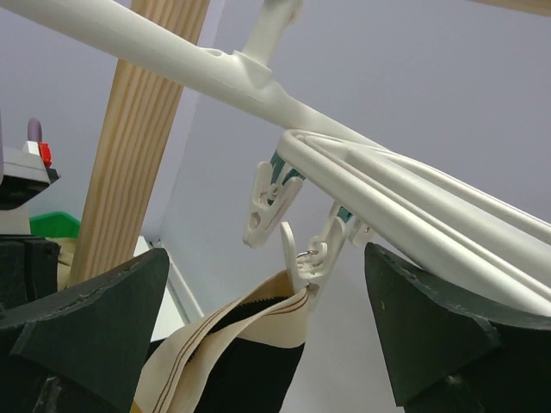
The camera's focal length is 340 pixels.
The image puts the spot at x=245, y=97 at a depth of 172 millimetres.
The distance from the camera to the spot at x=198, y=79 comes out to 155 millimetres.
The distance from the camera to the spot at x=492, y=57 comes out to 330 millimetres.
The spot at x=114, y=15 appears at a camera distance of 124 millimetres.
The image puts the spot at x=418, y=329 at a depth of 92 millimetres.
In this image, the depth of the spot at x=434, y=206 is roughly 131 millimetres.
The actual distance between the spot at x=434, y=206 and the spot at x=66, y=21 is close to 150 millimetres.
